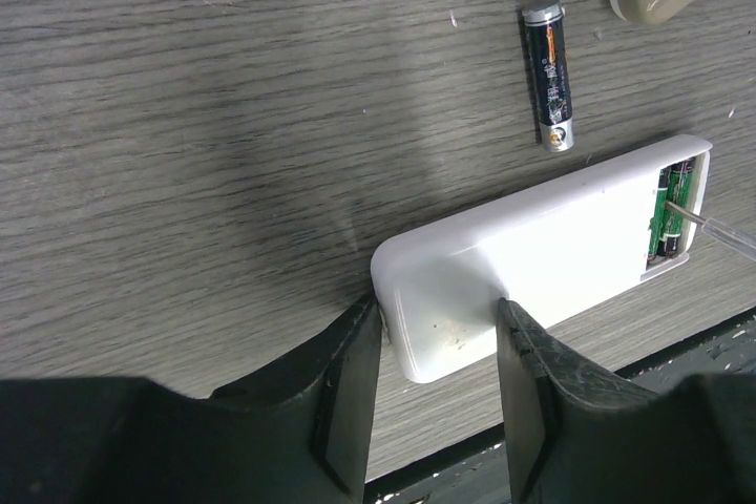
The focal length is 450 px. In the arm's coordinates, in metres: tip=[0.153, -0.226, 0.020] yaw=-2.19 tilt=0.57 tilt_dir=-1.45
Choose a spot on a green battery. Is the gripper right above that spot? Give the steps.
Green battery: at (681, 170)
Where the gripper would land: (435, 308)
Offset right in the picture ≈ 0.096 m
Offset up in the picture ≈ 0.036 m
Picture right, in the arm's axes = (cos(yaw), sin(yaw)) = (cos(-2.19), sin(-2.19)) = (-0.580, -0.814)
Picture up, in the arm's axes = (-sin(yaw), cos(yaw)) = (0.814, -0.580)
Move = offset right * picture right + offset up * picture up = 0.096 * (-0.580, -0.814) + 0.036 * (0.814, -0.580) = (-0.026, -0.099) m
New position = tip + move = (0.153, -0.226) + (-0.026, -0.099) = (0.127, -0.325) m
Distance to move = sqrt((-0.026)^2 + (-0.099)^2) = 0.102 m
Lined up (within 0.02 m)? 0.102 >= 0.02, so no
